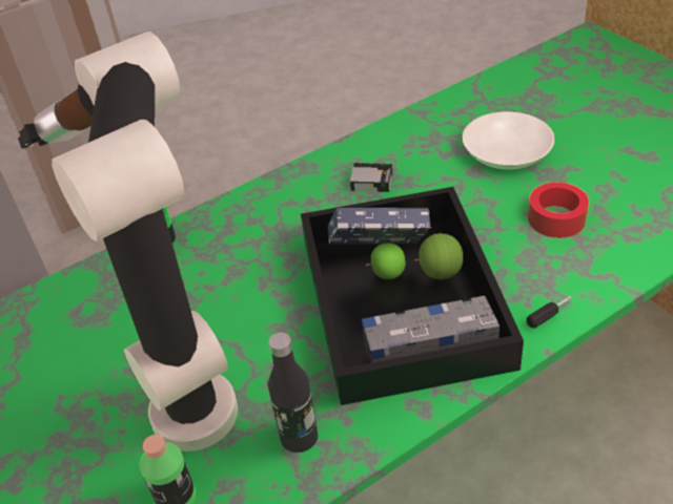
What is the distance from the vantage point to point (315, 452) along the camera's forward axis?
1.257 metres

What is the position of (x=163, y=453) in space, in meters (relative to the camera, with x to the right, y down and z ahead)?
(-0.239, 0.278, 1.128)

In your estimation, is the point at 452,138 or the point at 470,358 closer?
the point at 470,358

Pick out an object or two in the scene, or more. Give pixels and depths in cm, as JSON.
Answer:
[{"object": "screwdriver", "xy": [544, 313], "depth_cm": 139.0}, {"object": "bowl", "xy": [508, 140], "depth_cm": 178.3}, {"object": "box", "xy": [429, 329], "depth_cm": 131.2}]

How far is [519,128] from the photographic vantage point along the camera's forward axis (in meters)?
1.784

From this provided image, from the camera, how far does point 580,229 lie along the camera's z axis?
1.558m

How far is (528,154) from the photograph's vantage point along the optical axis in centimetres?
174.0

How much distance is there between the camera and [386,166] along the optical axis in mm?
1715

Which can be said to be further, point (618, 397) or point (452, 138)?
point (618, 397)

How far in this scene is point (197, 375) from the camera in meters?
1.194

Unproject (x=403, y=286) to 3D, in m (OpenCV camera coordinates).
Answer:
(0.122, 0.062, 1.493)

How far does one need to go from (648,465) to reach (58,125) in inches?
62.98

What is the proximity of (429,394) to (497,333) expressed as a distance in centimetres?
14.7

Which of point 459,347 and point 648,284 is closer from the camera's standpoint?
point 459,347

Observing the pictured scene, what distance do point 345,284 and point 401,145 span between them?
17.35 inches

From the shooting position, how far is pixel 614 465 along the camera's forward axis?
2.036 meters

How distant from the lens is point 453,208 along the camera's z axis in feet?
5.065

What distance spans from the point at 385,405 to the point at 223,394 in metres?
0.260
